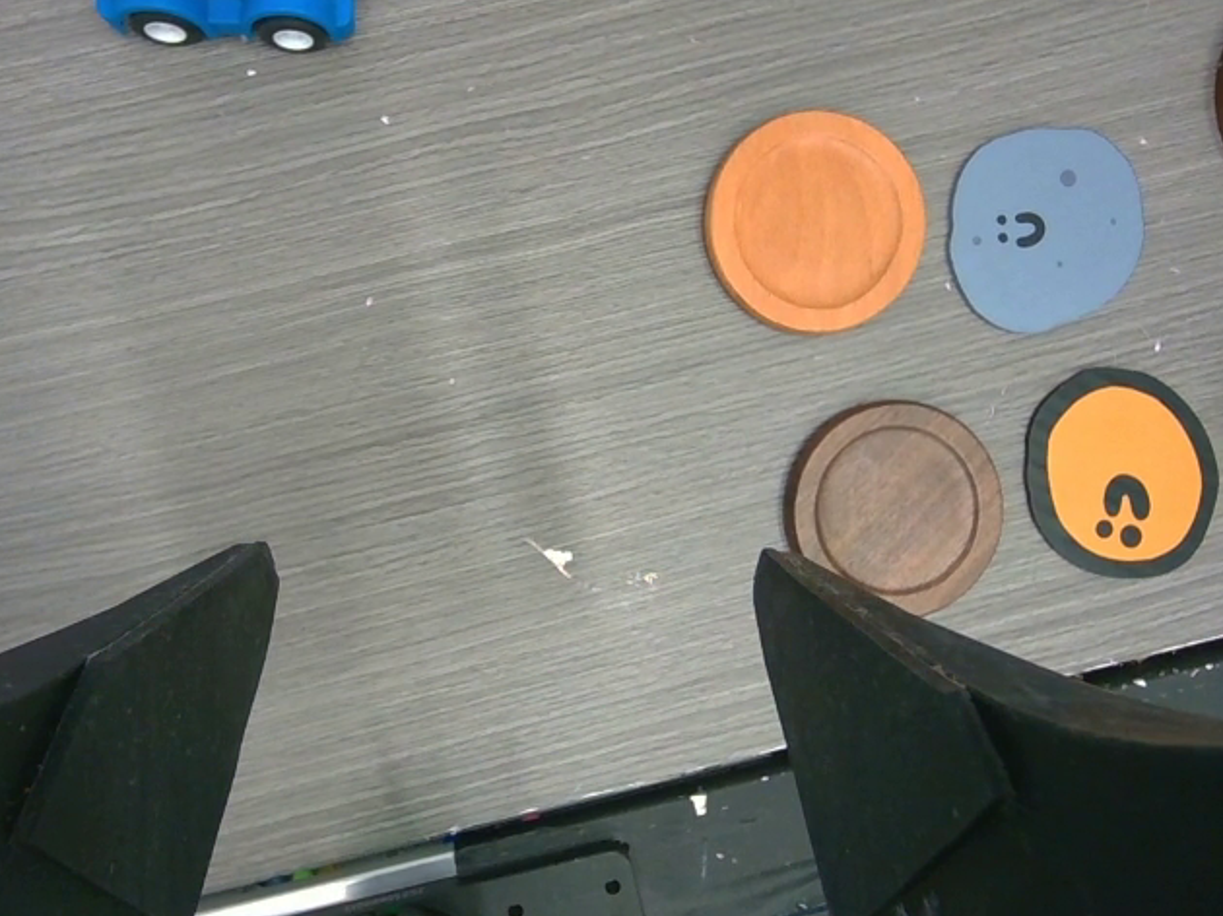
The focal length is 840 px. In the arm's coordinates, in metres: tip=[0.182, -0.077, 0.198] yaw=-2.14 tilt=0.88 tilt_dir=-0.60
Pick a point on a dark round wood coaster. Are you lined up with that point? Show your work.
Dark round wood coaster: at (895, 486)
Spot straight below the gripper: (496, 506)
Gap right in the picture ≈ 0.163 m
Gap up in the picture ≈ 0.009 m
Picture right, in the arm's axes = (cos(yaw), sin(yaw)) = (cos(-2.14), sin(-2.14)) = (-0.539, -0.842)
Picture up, in the arm's axes = (-sin(yaw), cos(yaw)) = (0.842, -0.539)
Move = gap right * picture right + gap up * picture up = 0.163 * (-0.539, -0.842) + 0.009 * (0.842, -0.539) = (-0.080, -0.142) m
Goal = tip + move = (0.182, -0.077) + (-0.080, -0.142) = (0.102, -0.219) m
Distance to move = sqrt((-0.080)^2 + (-0.142)^2) = 0.163 m
Lined up (within 0.02 m)? 0.163 >= 0.02, so no
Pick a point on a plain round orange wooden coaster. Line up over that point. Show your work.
Plain round orange wooden coaster: at (816, 214)
Spot straight below the gripper: (496, 506)
Gap right in the picture ≈ 0.128 m
Gap up in the picture ≈ 0.119 m
Picture right, in the arm's axes = (cos(yaw), sin(yaw)) = (cos(-2.14), sin(-2.14)) = (-0.539, -0.842)
Picture up, in the arm's axes = (-sin(yaw), cos(yaw)) = (0.842, -0.539)
Move = gap right * picture right + gap up * picture up = 0.128 * (-0.539, -0.842) + 0.119 * (0.842, -0.539) = (0.031, -0.172) m
Goal = tip + move = (0.182, -0.077) + (0.031, -0.172) = (0.213, -0.249) m
Distance to move = sqrt(0.031^2 + (-0.172)^2) = 0.175 m
Lined up to begin with (within 0.02 m)? 0.175 >= 0.02, so no
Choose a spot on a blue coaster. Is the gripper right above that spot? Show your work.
Blue coaster: at (1045, 202)
Spot straight below the gripper: (496, 506)
Gap right in the picture ≈ 0.227 m
Gap up in the picture ≈ 0.127 m
Picture right, in the arm's axes = (cos(yaw), sin(yaw)) = (cos(-2.14), sin(-2.14)) = (-0.539, -0.842)
Picture up, in the arm's axes = (-sin(yaw), cos(yaw)) = (0.842, -0.539)
Move = gap right * picture right + gap up * picture up = 0.227 * (-0.539, -0.842) + 0.127 * (0.842, -0.539) = (-0.015, -0.260) m
Goal = tip + move = (0.182, -0.077) + (-0.015, -0.260) = (0.167, -0.337) m
Distance to move = sqrt((-0.015)^2 + (-0.260)^2) = 0.260 m
Lined up (within 0.02 m)? 0.260 >= 0.02, so no
